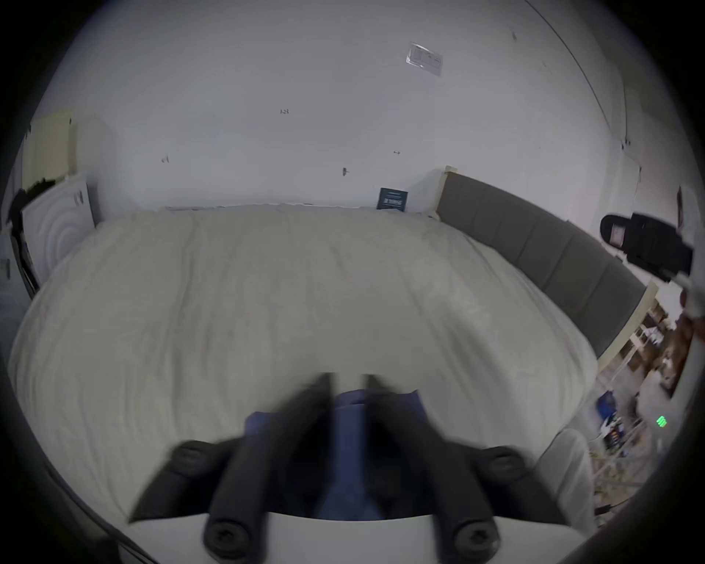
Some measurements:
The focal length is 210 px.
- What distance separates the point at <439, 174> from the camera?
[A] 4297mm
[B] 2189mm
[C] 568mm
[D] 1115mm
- D
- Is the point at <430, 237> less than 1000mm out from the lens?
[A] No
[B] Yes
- B
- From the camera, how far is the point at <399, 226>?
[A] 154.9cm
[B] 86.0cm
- B
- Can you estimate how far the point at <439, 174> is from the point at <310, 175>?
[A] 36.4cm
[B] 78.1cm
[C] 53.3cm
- B
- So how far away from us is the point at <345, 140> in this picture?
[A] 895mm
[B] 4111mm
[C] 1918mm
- A
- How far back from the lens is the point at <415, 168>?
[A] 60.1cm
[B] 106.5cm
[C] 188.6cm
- B
